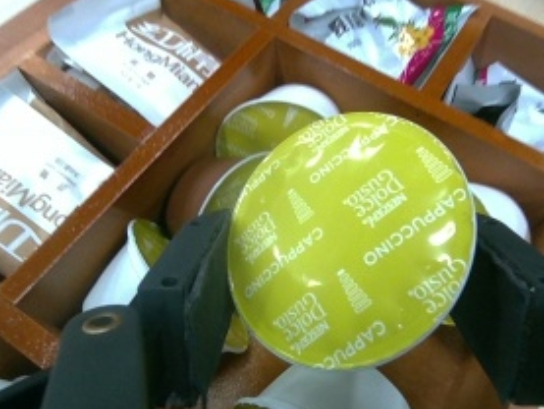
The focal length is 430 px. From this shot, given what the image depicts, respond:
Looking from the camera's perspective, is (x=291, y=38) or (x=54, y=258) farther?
(x=291, y=38)

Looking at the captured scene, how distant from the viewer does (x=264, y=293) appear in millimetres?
77

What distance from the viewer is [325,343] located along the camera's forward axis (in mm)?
70

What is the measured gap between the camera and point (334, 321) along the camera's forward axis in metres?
0.070

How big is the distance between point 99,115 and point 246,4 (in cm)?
7.3

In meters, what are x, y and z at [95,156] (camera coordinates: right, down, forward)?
(-0.061, -0.017, 0.153)

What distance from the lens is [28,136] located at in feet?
0.488

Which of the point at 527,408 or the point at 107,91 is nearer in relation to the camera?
the point at 527,408

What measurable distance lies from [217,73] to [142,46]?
1.51 inches

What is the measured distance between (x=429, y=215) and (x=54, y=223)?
0.121 meters

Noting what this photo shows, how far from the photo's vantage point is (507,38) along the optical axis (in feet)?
0.559

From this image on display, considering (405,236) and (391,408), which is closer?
(405,236)

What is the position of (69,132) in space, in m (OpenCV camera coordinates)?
(-0.071, -0.025, 0.154)

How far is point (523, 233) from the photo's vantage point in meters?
0.136

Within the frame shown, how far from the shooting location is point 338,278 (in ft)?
0.233

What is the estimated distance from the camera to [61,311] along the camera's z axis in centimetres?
12.8

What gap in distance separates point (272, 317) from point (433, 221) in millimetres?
32
